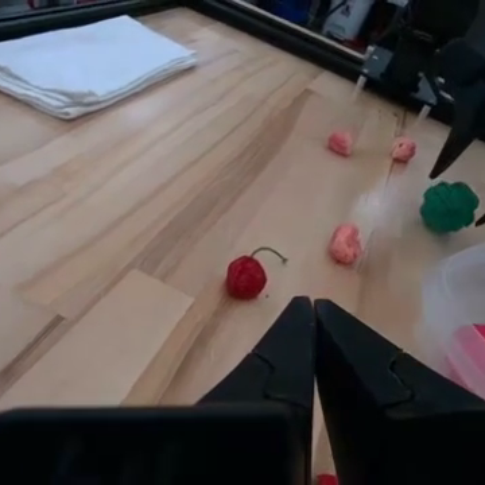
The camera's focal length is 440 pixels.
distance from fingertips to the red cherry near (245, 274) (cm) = 16.6
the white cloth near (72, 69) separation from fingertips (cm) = 39.7
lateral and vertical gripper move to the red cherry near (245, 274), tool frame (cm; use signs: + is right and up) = (-2.8, -5.4)
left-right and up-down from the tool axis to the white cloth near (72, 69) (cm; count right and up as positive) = (-19.9, 7.3)
